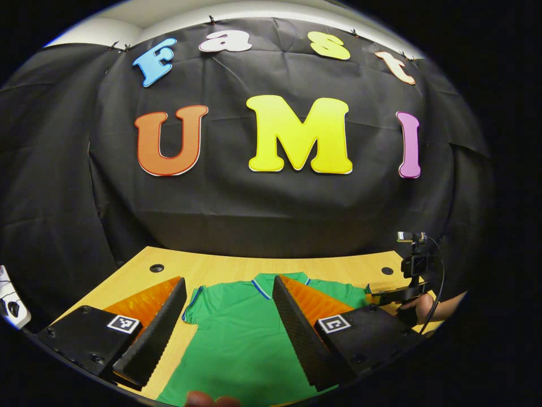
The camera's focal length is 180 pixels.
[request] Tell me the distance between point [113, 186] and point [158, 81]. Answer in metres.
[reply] Close to 0.527 m.
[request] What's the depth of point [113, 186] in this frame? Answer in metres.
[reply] Estimated at 0.501 m.
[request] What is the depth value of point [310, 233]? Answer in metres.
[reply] Roughly 0.616 m from the viewpoint.
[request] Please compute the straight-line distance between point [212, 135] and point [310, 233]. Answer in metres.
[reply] Straight line: 0.496 m.
